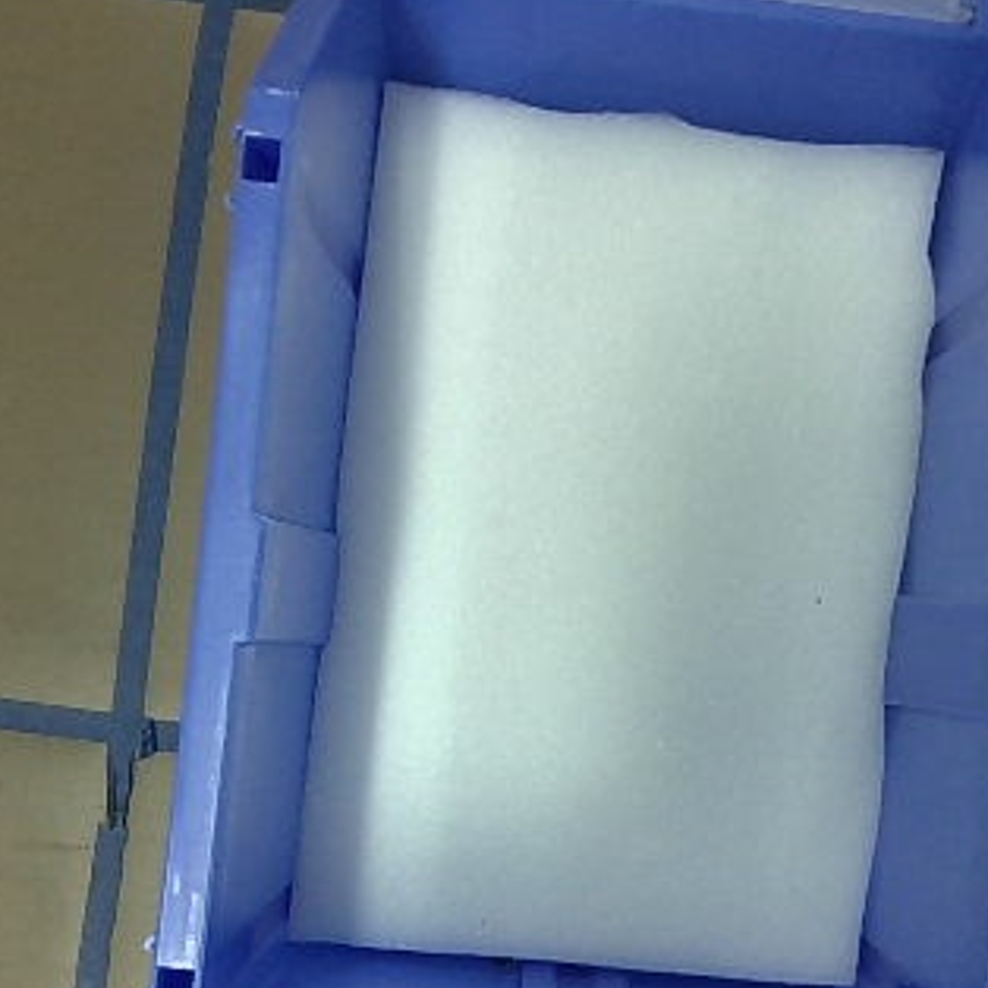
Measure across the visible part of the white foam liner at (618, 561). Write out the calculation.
Real span ≈ 24.9 cm
Edges: (574, 961), (668, 120)
Apparent span = √((668 − 574)² + (961 − 120)²) = 846 px
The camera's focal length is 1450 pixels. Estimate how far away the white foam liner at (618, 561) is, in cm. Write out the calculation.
Depth = focal length × real span ÷ apparent span = 1450 × 24.9 ÷ 846 = 42.7 cm
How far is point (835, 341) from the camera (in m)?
0.430
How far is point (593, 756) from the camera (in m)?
0.427
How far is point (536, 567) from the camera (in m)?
0.428
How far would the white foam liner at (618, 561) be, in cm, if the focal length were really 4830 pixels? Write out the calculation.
Depth = focal length × real span ÷ apparent span = 4830 × 24.9 ÷ 846 = 142.2 cm
